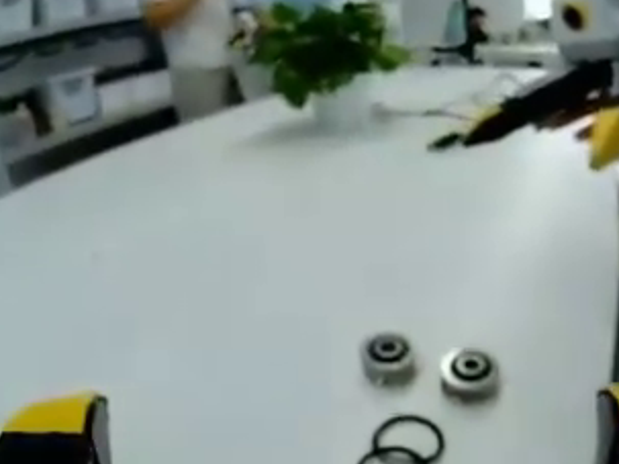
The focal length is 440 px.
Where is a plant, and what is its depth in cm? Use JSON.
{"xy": [325, 54], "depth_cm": 89.4}
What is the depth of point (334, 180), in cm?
69.5
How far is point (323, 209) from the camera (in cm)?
59.8
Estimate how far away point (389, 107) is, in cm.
119.7
